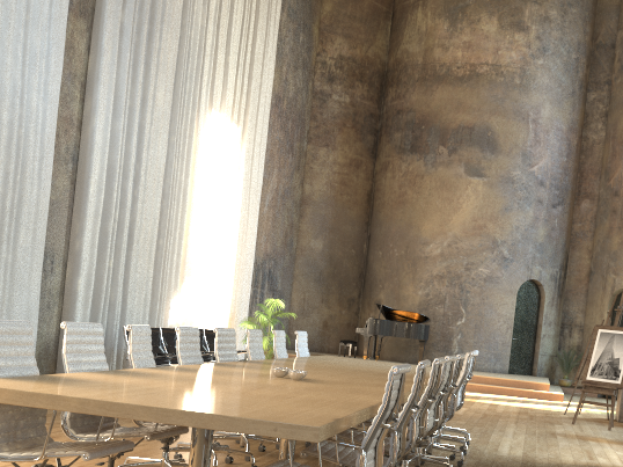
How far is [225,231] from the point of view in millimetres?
18625

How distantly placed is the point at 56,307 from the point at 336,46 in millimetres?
13852

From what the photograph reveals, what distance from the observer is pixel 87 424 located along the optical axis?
574cm

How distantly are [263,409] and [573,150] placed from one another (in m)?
21.3

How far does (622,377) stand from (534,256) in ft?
30.7

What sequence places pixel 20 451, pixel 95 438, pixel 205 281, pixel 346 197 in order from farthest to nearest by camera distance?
1. pixel 346 197
2. pixel 205 281
3. pixel 95 438
4. pixel 20 451

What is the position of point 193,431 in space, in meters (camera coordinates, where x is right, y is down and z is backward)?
(-0.58, 0.98, -5.03)

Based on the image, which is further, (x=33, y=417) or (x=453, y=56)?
(x=453, y=56)

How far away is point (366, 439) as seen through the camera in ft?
14.4

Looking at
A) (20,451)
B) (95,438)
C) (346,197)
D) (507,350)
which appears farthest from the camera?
(346,197)

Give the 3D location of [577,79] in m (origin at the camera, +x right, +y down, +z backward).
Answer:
(6.38, -3.68, -24.57)

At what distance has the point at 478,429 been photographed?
41.2 feet

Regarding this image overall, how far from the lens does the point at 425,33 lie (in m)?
24.6

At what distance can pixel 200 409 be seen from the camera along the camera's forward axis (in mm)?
4244

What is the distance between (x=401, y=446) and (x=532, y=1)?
19871 mm

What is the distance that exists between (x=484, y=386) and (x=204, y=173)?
7487mm

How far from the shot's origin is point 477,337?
2327 centimetres

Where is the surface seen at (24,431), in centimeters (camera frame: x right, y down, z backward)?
(-139, 97, -500)

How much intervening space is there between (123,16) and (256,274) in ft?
27.6

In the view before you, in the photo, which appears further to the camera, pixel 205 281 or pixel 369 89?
pixel 369 89

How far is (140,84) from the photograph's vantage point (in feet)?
47.4

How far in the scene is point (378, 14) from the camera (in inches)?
1017

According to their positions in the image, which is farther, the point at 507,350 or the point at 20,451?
the point at 507,350
